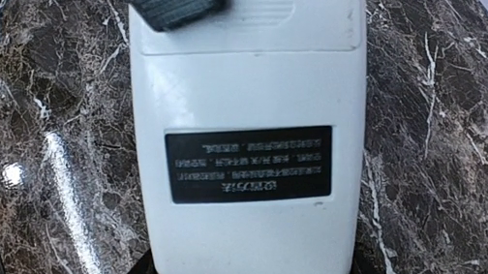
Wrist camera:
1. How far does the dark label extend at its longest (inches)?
1.4
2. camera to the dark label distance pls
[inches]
2.7
